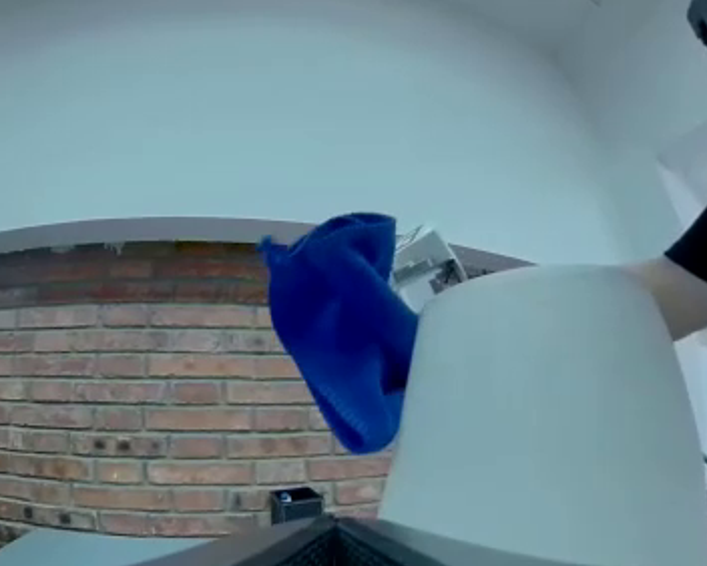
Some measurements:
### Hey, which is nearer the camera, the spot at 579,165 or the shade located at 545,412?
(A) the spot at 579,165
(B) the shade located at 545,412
B

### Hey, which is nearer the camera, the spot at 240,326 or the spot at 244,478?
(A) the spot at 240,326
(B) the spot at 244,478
B

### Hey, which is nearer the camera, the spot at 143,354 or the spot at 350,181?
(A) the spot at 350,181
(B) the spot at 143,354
B

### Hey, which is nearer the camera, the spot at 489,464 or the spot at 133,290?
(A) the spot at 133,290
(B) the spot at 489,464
B

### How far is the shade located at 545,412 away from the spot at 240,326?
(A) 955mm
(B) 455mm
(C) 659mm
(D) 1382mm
C

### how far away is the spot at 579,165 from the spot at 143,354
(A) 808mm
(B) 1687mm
B

